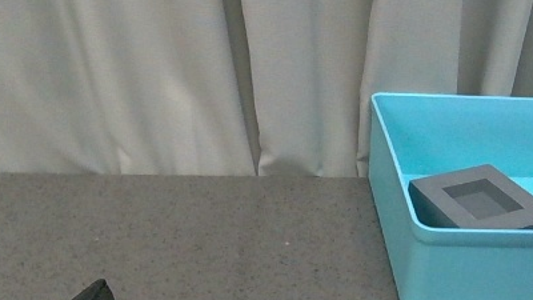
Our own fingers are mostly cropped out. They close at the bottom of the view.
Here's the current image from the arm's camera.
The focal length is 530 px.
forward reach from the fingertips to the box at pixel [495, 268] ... 9.7 inches.
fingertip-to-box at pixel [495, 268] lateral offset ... Right 6.1 inches.
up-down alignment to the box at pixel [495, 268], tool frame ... Down 7.3 inches.
